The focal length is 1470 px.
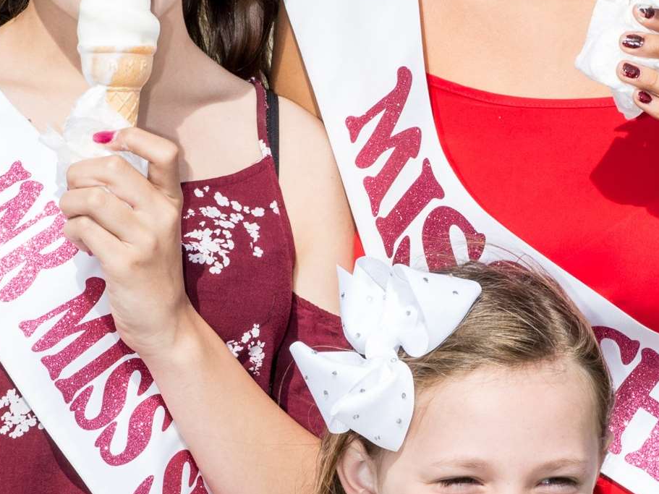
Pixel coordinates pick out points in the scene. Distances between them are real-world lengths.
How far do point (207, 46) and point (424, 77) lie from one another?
457 mm

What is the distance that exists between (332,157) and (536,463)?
29.4 inches

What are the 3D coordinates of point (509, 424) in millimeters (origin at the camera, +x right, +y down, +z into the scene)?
(262, 258, 2148)

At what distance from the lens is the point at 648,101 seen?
6.87 feet

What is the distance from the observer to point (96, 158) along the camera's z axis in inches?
83.7

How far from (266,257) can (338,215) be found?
0.74 ft

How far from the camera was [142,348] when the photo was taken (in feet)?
7.29

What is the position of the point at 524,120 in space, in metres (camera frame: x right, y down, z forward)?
(0.33, -0.21, 2.47)

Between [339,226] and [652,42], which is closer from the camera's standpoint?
[652,42]

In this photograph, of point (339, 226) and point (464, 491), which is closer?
point (464, 491)

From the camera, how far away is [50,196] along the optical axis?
2429 millimetres

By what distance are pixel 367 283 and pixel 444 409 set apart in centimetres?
22

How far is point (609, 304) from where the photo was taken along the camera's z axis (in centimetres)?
237

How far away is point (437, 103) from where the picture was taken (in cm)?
259

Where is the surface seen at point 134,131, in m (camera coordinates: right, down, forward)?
(-0.28, -0.17, 2.12)

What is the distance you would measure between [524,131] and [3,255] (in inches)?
34.5

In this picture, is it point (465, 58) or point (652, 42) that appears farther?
point (465, 58)

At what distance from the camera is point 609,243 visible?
7.74 feet

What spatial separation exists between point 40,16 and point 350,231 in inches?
25.5

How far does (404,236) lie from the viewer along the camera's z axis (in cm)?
254

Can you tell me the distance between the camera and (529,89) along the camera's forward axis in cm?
250
